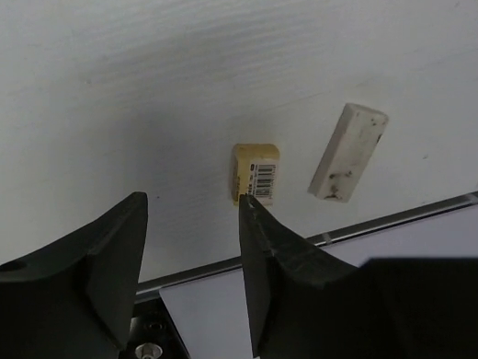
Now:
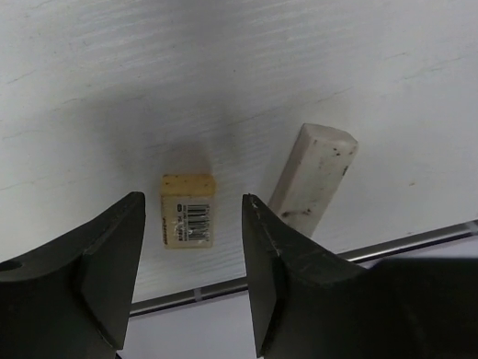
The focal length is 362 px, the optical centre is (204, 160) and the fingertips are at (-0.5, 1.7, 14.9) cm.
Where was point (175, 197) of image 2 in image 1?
[249, 158]
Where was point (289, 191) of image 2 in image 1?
[334, 156]
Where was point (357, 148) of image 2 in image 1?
[388, 120]
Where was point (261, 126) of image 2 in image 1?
[313, 104]
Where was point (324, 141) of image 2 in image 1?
[364, 113]
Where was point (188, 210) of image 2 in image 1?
[259, 169]
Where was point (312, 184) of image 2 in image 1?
[353, 150]
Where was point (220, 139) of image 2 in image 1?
[281, 115]
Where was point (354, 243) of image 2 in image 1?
[381, 210]
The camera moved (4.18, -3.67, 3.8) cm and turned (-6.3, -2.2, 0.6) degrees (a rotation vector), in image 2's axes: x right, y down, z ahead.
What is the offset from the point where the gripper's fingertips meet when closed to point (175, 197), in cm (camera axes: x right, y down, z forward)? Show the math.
Match in image 1: (249, 158)
Lens distortion: small
Without the rotation = (249, 158) rotated by (6.3, 2.2, -0.6) degrees = (263, 117)
Disparity in x = 263 - 175 = 88 px
Pixels from centre = 263 - 204 = 59 px
Depth = (focal length × move right - pixels from centre × move ahead) / disparity = (362 × 4.18 - 59 × 3.8) / 88 = (1513.16 - 224.2) / 88 = 1288.96 / 88 = 14.6 cm
Right of the camera = (x - centre x) × depth / focal length = (175 - 204) × 14.6 / 362 = -1.2 cm
Down from the camera = (y - centre y) × depth / focal length = (197 - 160) × 14.6 / 362 = 1.5 cm
From the fingertips = (right, down, depth) - fingertips = (-1.2, 1.5, 14.6) - (-0.5, 1.7, 14.9) = (-0.7, -0.2, -0.3) cm
Between the fingers? yes
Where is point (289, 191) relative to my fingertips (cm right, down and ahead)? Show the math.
Match in image 1: (334, 156)
Lens distortion: small
Without the rotation = (334, 156) rotated by (6.3, 2.2, -0.6) degrees = (351, 114)
Disparity in y = 114 - 191 = -77 px
Pixels from centre = 114 - 160 = -46 px
Depth = (focal length × move down - pixels from centre × move ahead) / disparity = (362 × (-3.67) - (-46) × 3.8) / (-77) = (-1328.54 - (-174.8)) / (-77) = -1153.74 / (-77) = 15.0 cm
Right of the camera = (x - centre x) × depth / focal length = (289 - 204) × 15.0 / 362 = 3.5 cm
Down from the camera = (y - centre y) × depth / focal length = (191 - 160) × 15.0 / 362 = 1.3 cm
From the fingertips = (right, down, depth) - fingertips = (3.5, 1.3, 15.0) - (-0.5, 1.7, 14.9) = (4.0, -0.4, 0.1) cm
Between the fingers? maybe
